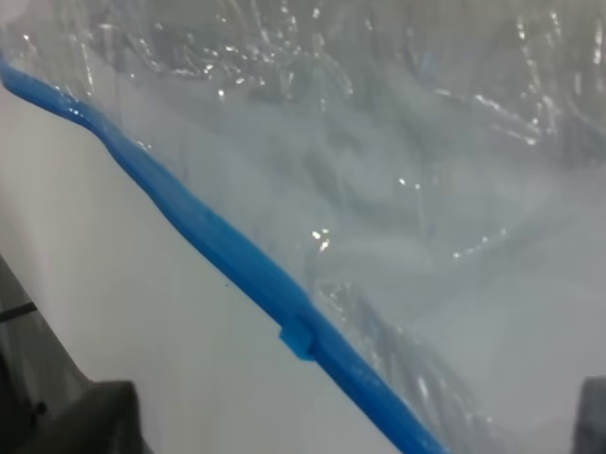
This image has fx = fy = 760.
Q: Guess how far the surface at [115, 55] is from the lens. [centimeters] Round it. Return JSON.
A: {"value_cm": 32}
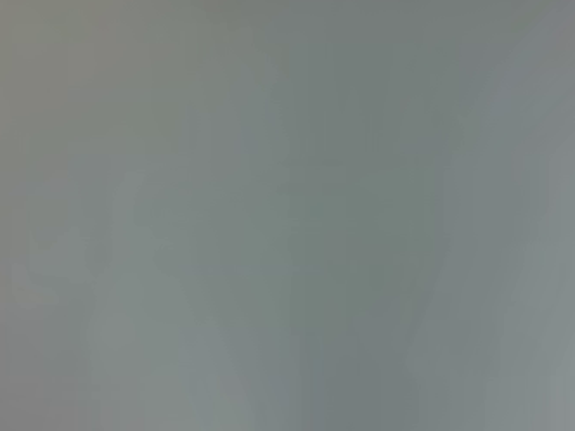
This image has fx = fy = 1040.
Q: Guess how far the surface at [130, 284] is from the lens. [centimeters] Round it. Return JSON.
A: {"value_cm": 28}
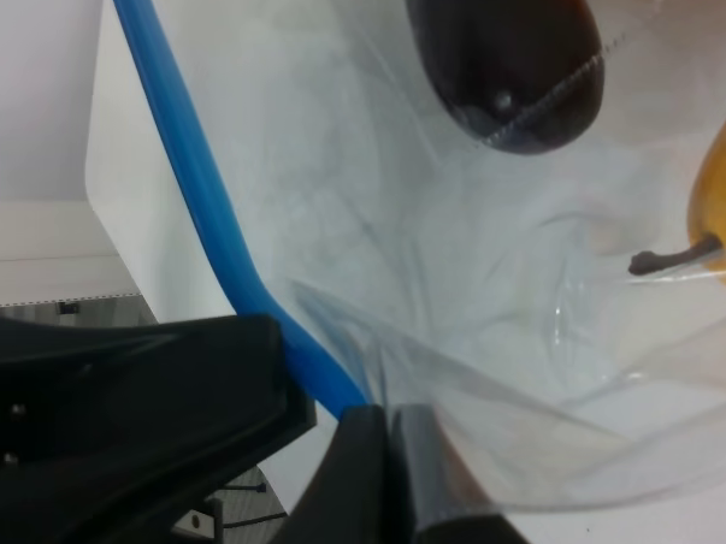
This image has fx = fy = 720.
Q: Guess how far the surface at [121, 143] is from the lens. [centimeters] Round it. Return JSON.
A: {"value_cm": 70}
